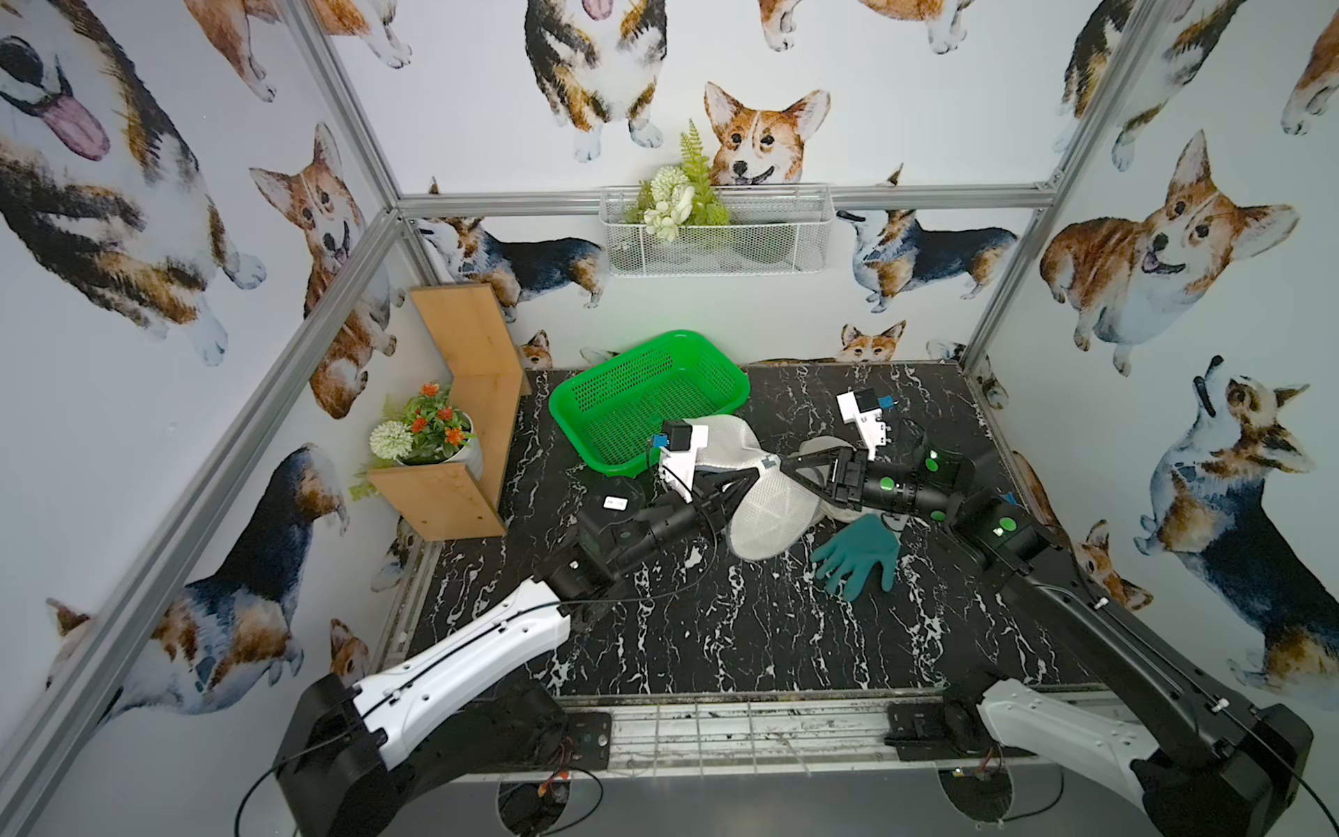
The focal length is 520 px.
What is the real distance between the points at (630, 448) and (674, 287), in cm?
35.7
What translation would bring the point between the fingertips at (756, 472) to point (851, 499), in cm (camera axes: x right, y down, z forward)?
9.6, 2.0, -8.8
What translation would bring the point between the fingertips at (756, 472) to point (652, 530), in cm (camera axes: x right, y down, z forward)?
-12.5, 5.7, -7.3
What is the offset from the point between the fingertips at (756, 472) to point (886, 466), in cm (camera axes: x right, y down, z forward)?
14.4, -1.4, -6.2
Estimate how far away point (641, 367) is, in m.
1.17
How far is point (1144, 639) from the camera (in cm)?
44.4
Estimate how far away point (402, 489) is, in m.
0.84
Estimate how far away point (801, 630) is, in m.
0.86
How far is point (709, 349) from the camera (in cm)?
116.5
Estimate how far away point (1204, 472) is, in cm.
70.6
